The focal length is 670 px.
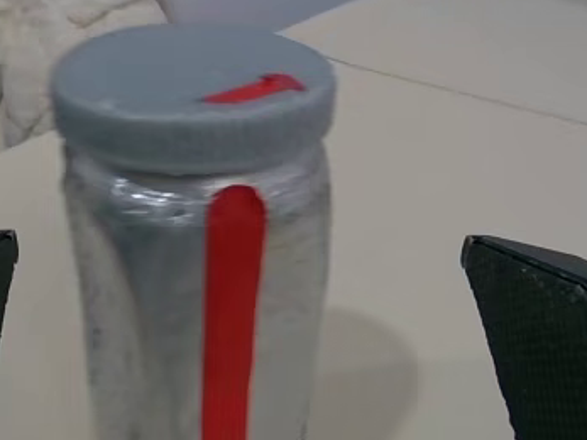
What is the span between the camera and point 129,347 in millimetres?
129

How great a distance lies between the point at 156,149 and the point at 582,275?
0.064 metres

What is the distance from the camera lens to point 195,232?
0.112 metres

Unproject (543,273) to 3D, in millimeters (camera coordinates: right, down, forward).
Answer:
(31, 7, 88)

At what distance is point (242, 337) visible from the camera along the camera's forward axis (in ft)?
0.415

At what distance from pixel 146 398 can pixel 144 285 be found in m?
0.031

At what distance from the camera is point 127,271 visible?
11.7 centimetres

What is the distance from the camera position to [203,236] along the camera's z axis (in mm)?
113

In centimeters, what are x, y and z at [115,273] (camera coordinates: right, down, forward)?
(-3.2, 1.0, 11.9)

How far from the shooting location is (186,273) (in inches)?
4.56

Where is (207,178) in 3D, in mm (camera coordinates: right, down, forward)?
(-15, -7, 112)

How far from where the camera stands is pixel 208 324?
0.122 m

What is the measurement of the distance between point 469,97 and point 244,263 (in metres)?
0.341

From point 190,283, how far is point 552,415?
5.9 centimetres

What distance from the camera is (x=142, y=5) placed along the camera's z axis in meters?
0.952

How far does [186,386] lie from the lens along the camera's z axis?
0.131 m

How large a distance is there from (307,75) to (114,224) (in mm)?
44

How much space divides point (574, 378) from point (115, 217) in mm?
72
